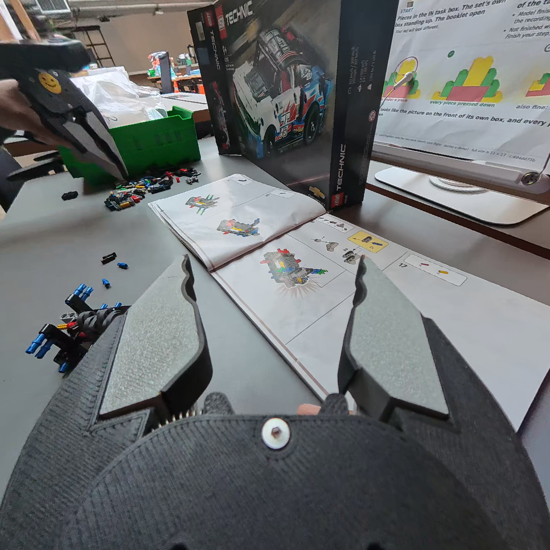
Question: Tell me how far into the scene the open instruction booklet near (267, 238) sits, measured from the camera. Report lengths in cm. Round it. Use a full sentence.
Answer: Seen from the camera, the open instruction booklet near (267, 238) lies at a depth of 30 cm.

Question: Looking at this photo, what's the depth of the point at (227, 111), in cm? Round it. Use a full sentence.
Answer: The distance between the lens and the point at (227, 111) is 54 cm.

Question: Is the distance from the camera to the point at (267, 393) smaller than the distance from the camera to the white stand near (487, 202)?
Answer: Yes.

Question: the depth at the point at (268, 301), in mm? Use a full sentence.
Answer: The camera is separated from the point at (268, 301) by 227 mm.

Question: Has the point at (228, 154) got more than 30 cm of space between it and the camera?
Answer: Yes.

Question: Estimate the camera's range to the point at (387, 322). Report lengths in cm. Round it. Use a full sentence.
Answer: The camera sees the point at (387, 322) at a depth of 8 cm.

